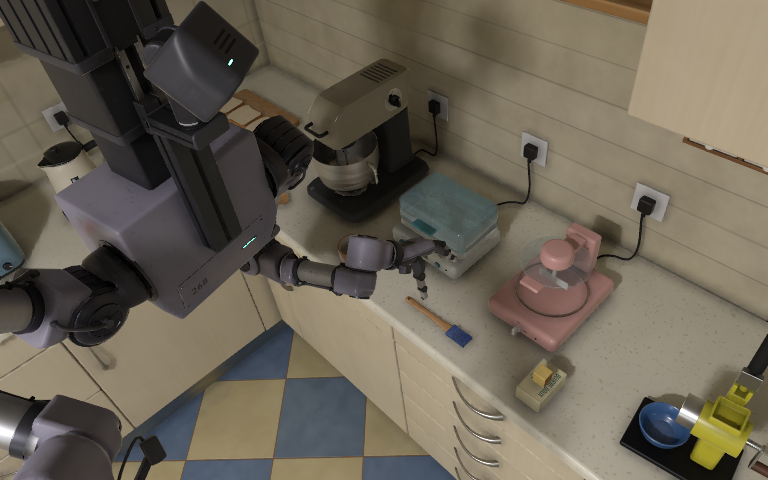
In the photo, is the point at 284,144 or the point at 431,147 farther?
the point at 431,147

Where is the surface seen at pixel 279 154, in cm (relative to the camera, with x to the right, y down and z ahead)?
(-19.3, -15.8, 107.7)

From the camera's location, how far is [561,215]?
1684 mm

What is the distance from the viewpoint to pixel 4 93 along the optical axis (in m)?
1.85

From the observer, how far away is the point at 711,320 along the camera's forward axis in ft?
4.55

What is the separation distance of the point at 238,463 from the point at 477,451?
3.302 feet

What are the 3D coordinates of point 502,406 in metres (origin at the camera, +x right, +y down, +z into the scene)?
(0.262, 0.368, 1.292)

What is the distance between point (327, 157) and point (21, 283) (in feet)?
3.61

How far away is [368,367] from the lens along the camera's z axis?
1.95 meters

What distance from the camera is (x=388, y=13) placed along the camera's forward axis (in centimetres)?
175.5

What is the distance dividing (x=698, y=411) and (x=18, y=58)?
208.1 cm

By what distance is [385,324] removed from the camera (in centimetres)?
161.3

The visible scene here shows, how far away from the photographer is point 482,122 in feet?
5.63

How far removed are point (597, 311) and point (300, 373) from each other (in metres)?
1.38

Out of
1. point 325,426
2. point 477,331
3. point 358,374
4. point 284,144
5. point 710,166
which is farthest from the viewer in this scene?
point 325,426

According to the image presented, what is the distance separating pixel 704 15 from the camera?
0.79m

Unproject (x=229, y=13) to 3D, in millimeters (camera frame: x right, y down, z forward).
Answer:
(-597, -875, 2255)

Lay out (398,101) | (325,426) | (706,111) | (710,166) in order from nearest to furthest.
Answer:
(706,111)
(710,166)
(398,101)
(325,426)

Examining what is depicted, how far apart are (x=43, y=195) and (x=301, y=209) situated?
36.59 inches

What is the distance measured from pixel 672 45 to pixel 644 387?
766mm

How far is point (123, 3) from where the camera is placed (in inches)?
28.88

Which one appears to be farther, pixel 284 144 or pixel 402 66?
pixel 402 66

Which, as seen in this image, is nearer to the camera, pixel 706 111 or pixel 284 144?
pixel 706 111
